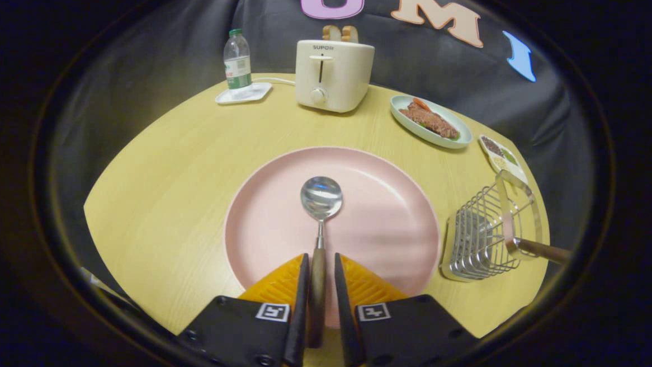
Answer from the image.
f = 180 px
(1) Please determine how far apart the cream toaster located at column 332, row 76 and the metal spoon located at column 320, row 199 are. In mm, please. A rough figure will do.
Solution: 241 millimeters
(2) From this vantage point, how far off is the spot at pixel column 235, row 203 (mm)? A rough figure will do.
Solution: 159 millimeters
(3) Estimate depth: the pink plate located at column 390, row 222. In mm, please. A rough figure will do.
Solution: 185 millimeters
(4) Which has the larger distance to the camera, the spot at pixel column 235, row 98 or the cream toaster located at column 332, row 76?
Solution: the spot at pixel column 235, row 98
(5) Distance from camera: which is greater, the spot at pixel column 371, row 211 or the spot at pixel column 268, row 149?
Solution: the spot at pixel column 268, row 149
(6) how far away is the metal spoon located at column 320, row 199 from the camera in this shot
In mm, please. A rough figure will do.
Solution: 190 millimeters
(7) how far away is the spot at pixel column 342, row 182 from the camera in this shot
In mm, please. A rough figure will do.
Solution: 217 millimeters
